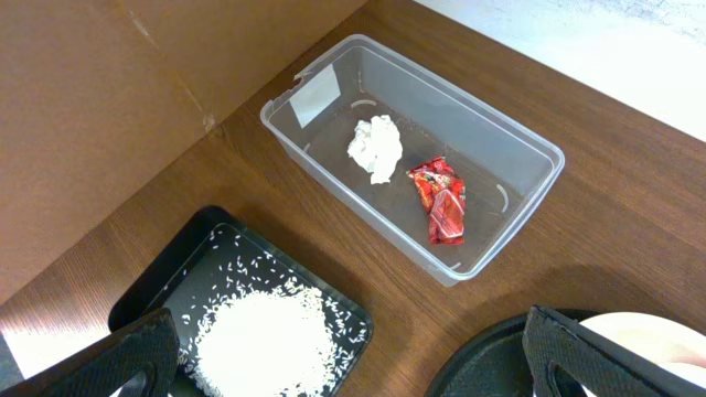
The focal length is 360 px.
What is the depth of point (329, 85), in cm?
50.6
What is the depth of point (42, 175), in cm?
41.3
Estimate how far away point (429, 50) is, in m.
0.598
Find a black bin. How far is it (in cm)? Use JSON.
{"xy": [154, 292], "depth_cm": 44.8}
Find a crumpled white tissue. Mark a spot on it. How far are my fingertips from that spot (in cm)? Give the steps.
Where the fingertips would meet: pixel (351, 326), depth: about 9.5 cm
Crumpled white tissue: pixel (376, 148), depth: about 47.4 cm
Ahead = object depth - fingertip depth = 47.4 - 9.5 = 37.9 cm
Right of the fingertips: about 2.9 cm
Down from the fingertips: about -10.1 cm
Distance = sqrt(ahead^2 + right^2 + down^2) = sqrt(37.9^2 + 2.9^2 + (-10.1)^2) = 39.3 cm
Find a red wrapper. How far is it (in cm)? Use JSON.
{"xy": [438, 199], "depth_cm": 44.2}
